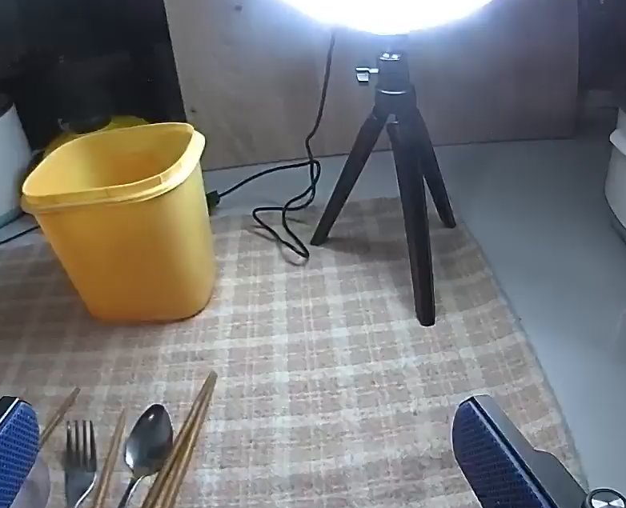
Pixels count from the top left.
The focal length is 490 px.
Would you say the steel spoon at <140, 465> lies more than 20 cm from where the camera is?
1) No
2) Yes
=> 2
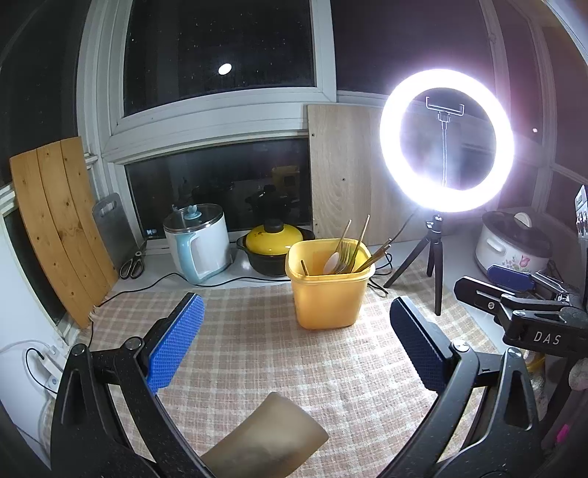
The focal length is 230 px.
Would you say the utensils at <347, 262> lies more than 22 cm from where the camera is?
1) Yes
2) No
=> 1
